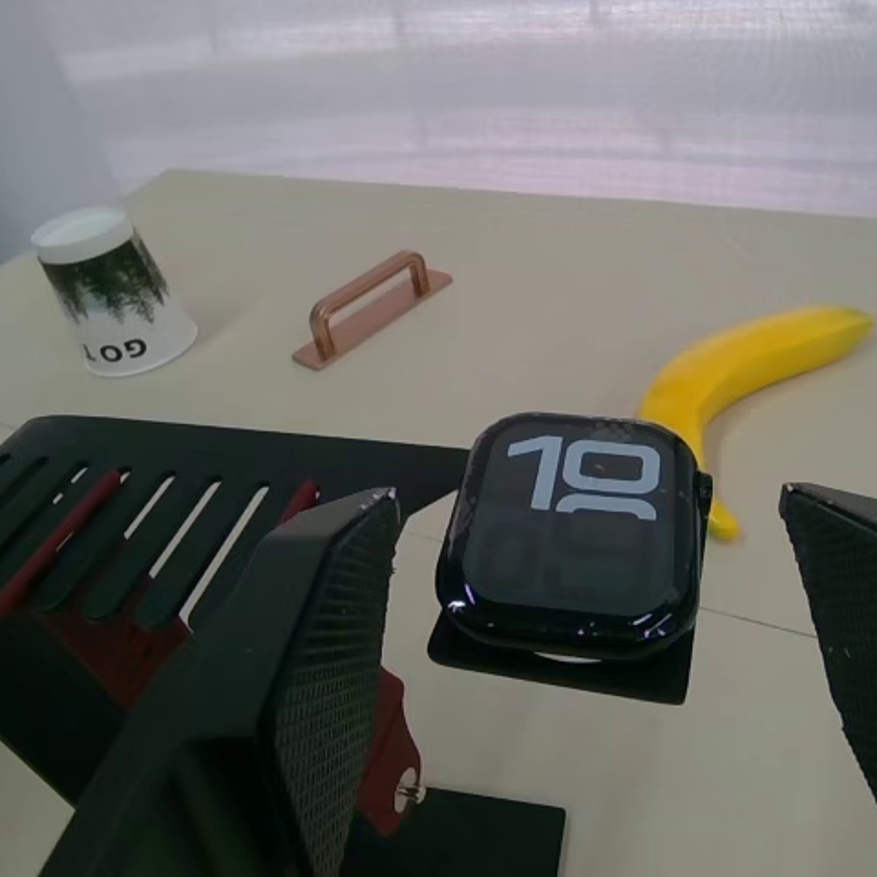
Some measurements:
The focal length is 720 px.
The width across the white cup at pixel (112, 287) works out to 2.5 inches.
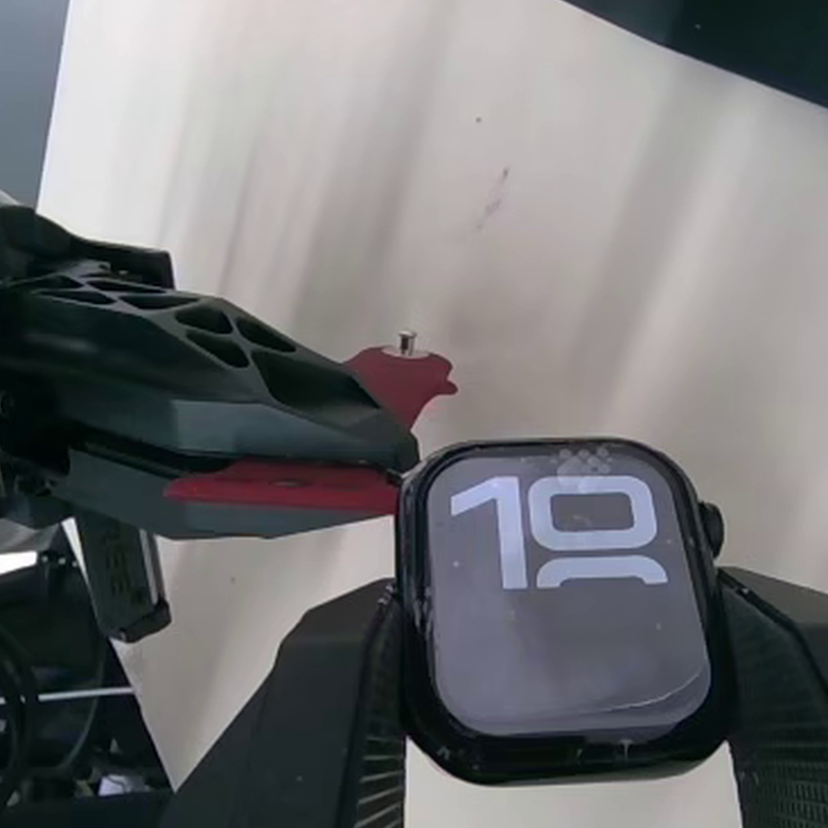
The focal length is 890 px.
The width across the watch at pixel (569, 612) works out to 1.3 inches.
